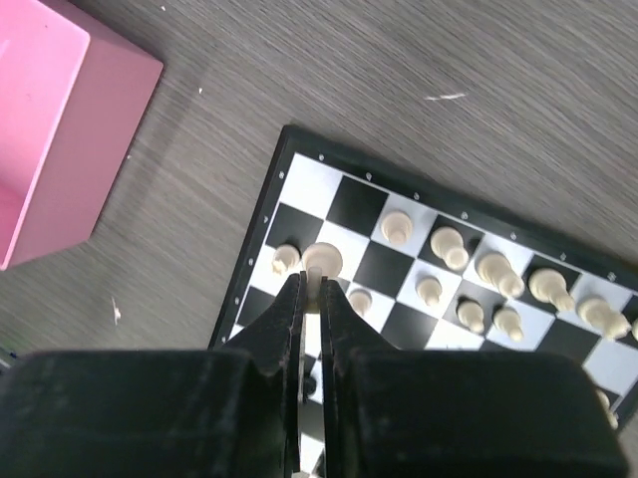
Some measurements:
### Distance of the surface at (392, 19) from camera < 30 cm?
yes

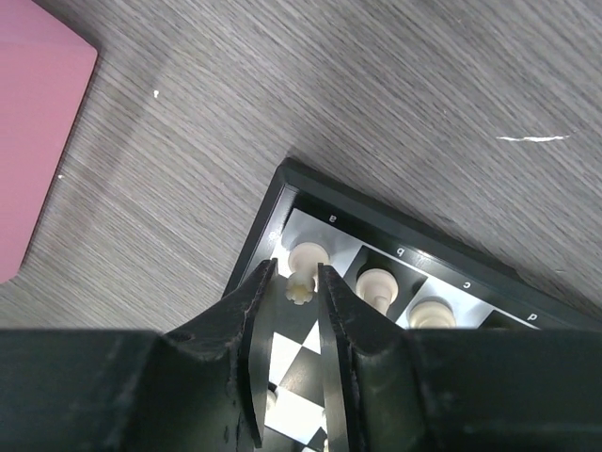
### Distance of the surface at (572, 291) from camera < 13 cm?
no

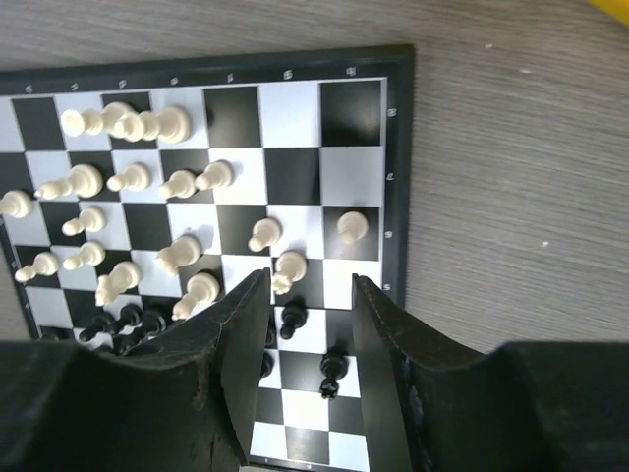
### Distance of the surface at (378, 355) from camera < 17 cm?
yes

